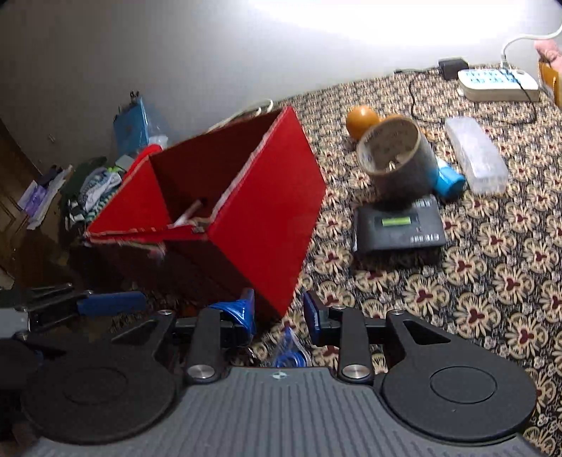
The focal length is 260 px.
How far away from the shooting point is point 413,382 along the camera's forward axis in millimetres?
48

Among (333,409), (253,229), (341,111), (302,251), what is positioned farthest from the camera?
(341,111)

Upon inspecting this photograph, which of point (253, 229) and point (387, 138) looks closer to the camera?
point (253, 229)

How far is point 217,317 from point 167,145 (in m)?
0.995

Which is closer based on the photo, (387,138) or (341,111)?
(387,138)

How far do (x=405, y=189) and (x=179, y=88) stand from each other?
31.95 inches

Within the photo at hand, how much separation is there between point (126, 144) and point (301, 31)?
0.759 m

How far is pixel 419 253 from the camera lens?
9.05 inches

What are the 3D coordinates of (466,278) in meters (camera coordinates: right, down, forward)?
(0.165, 0.044, 0.189)

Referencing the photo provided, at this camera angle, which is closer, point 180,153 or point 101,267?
point 180,153

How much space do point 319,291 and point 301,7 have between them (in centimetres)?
63.7

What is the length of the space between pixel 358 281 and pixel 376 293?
0.023m

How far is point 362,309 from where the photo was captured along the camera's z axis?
217 mm

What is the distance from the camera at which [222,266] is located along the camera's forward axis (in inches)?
7.68

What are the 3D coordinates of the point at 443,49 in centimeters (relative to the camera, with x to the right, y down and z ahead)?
(39.0, -43.1, 43.3)

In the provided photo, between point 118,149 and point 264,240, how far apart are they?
999 millimetres

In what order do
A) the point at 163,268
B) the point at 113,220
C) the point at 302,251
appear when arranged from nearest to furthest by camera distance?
the point at 163,268 < the point at 302,251 < the point at 113,220

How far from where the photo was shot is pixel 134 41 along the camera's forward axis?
2.039 feet

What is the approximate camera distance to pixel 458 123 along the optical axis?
28.6 centimetres

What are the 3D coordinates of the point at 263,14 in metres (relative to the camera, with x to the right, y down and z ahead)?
(-0.044, -0.544, 0.510)

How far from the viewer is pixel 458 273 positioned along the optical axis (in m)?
0.197

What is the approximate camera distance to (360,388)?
1.97 inches

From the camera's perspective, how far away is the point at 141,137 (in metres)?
0.817
